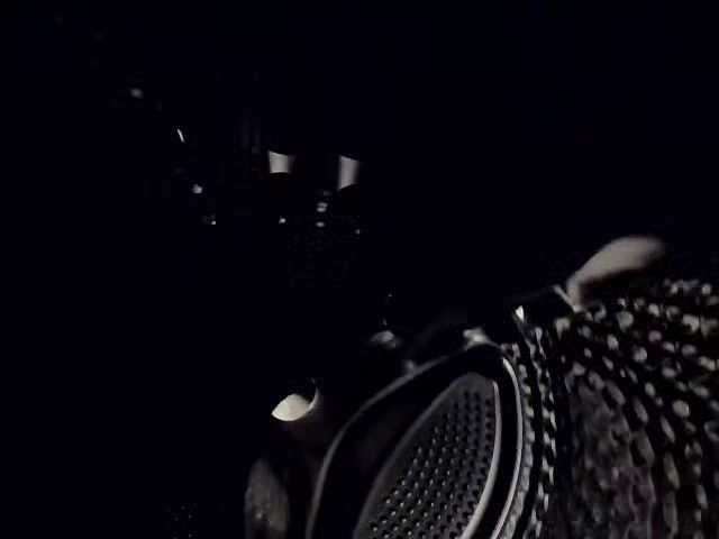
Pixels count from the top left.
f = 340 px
1. What's the 3D distance point (x=667, y=279) to point (x=602, y=285)? Tell me briefly.
They're about 1.1 cm apart.
2. Measure how far point (x=612, y=244) and point (x=379, y=392) are from each other. Tell me briefly.
They're about 6.6 cm apart.
3. Checking: how far is point (x=379, y=392) from my camera right now? Tell me briefly.
9.5 cm or so.
4. How much distance separates the camera from point (x=612, y=244)? Tell me briefly.
6.9 cm or so.
5. How far back from the lens is point (x=646, y=346)? Tell me briefly.
Depth: 8.4 cm.
6. Point (x=637, y=291) or point (x=294, y=417): which one is nearer the camera? Tell me briefly.
Point (x=637, y=291) is nearer the lens.
